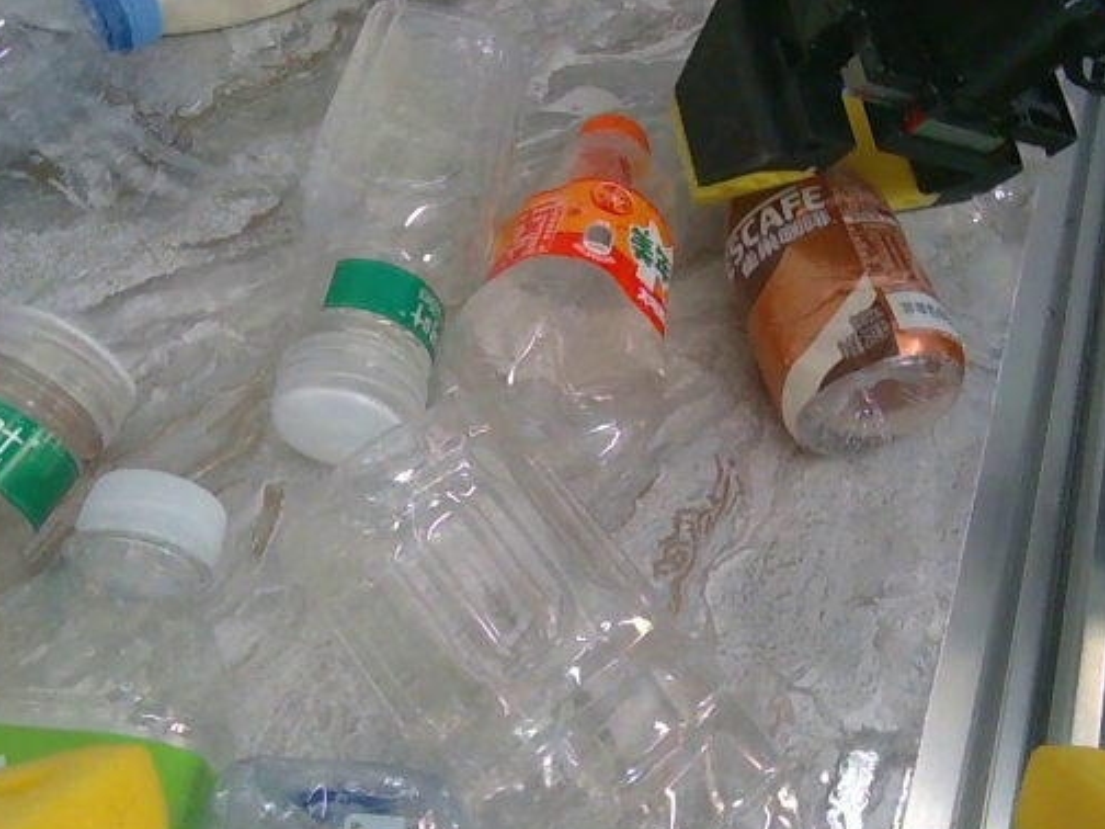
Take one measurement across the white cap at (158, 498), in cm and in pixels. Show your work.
Physical span ≈ 1.6 cm
Edges: (148, 538), (165, 475)
Apparent span = sqrt((165 - 148)^2 + (538 - 475)^2) = 65 px
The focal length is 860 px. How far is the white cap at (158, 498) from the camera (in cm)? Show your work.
Depth = focal length * physical span / apparent span = 860 * 1.6 / 65 = 21.2 cm
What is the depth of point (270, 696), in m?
0.22
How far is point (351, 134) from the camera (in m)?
0.26
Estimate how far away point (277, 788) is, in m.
0.18
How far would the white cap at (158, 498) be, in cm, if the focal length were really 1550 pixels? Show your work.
Depth = focal length * physical span / apparent span = 1550 * 1.6 / 65 = 38.2 cm
